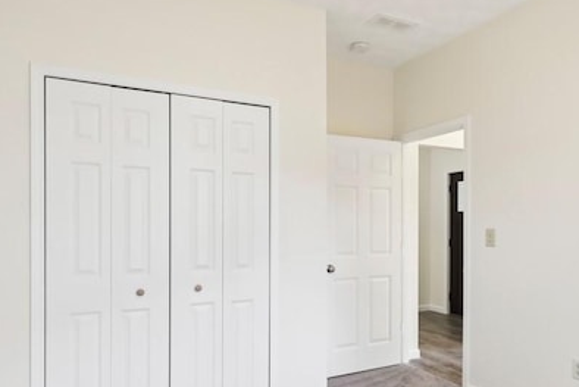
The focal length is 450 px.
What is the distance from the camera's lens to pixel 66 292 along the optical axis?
2345 mm

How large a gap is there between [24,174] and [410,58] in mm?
2982

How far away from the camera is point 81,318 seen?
7.76 feet

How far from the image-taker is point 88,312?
238cm

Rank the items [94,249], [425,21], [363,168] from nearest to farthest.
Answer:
[94,249] < [425,21] < [363,168]

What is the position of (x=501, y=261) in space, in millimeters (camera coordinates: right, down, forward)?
(1455, 461, 2926)

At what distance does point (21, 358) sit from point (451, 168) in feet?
18.7

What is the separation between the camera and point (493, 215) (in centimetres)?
303

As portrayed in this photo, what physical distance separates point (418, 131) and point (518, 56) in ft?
3.44

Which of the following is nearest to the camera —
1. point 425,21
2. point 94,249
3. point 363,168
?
point 94,249

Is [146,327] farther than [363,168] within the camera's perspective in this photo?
No

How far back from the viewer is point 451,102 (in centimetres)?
346

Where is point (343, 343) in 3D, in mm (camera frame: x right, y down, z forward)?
(450, 1247, 3634)

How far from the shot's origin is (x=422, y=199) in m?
6.55

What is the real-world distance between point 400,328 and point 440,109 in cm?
191

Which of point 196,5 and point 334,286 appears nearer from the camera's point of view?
point 196,5

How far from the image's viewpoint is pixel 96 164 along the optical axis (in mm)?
2446

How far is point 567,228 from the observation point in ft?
8.19

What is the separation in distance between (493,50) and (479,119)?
1.54 feet

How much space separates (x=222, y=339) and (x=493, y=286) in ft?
6.08

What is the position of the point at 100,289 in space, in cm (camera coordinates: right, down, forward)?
(-96, 50, 241)

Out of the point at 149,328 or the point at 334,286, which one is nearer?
the point at 149,328

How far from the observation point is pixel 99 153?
2457mm
